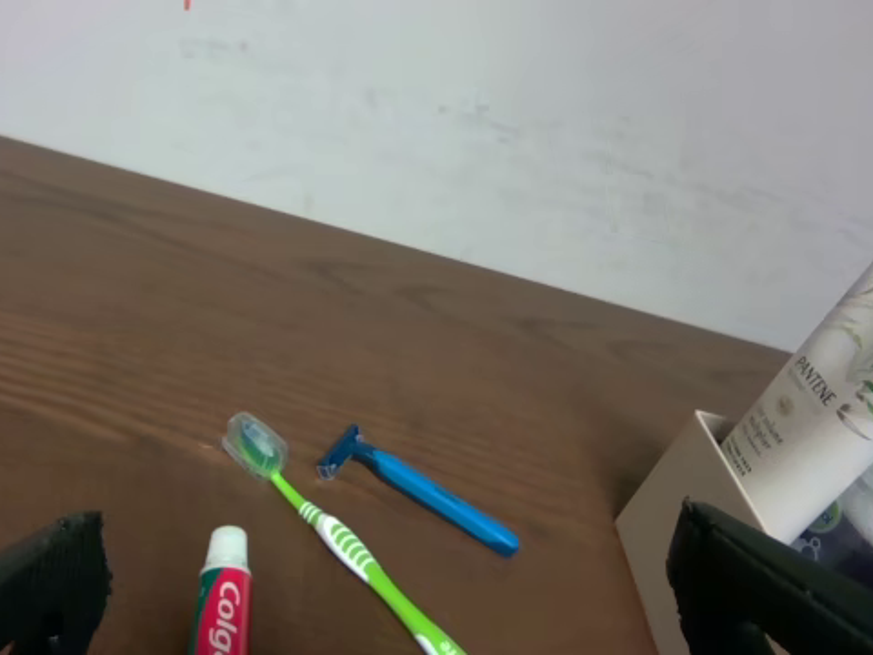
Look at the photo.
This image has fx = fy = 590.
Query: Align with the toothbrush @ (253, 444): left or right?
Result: left
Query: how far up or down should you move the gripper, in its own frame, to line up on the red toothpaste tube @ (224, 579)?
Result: 12.4 cm down
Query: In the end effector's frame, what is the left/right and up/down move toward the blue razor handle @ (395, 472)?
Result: 1.0 cm to the right, 14.2 cm down
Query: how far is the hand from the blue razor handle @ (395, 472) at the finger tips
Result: 23.6 cm
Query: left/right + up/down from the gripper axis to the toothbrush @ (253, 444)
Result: 6.6 cm to the left, 12.1 cm down
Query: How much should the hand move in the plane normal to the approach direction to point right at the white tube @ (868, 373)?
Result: 20.2 cm to the right, 5.0 cm down
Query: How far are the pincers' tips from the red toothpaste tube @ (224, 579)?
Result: 17.0 cm
